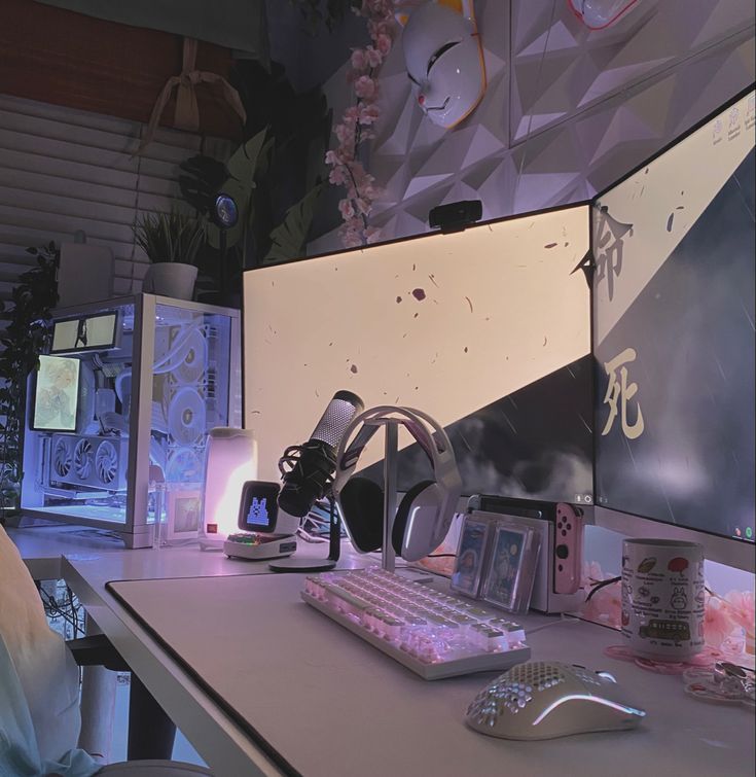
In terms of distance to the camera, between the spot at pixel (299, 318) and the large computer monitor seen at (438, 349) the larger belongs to the spot at pixel (299, 318).
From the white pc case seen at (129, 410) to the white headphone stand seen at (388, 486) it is 0.63 m.
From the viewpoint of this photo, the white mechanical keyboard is 1.00 m away.
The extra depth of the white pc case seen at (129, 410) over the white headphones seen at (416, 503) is 0.60 m.
